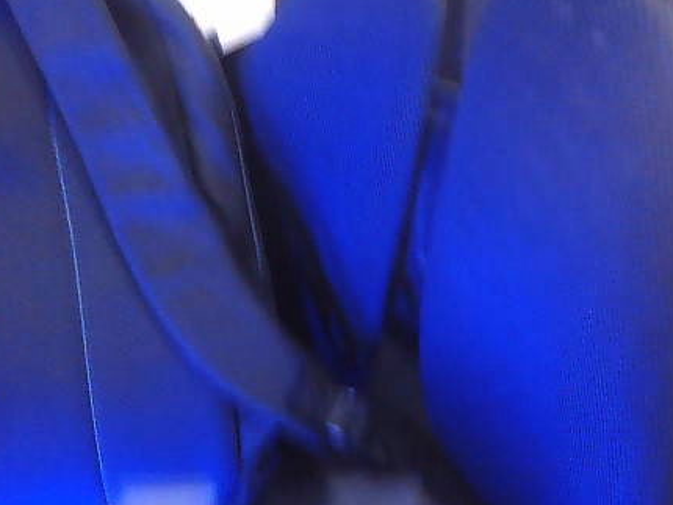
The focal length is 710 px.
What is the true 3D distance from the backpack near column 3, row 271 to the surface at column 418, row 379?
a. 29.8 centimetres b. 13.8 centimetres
a. 29.8 centimetres
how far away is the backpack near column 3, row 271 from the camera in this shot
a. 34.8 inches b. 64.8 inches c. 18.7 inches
c. 18.7 inches
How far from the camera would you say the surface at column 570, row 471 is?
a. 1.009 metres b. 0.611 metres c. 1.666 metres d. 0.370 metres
d. 0.370 metres
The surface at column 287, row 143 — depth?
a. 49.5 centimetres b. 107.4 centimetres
a. 49.5 centimetres
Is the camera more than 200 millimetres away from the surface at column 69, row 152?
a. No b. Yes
b. Yes
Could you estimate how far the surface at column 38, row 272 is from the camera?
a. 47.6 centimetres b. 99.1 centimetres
a. 47.6 centimetres
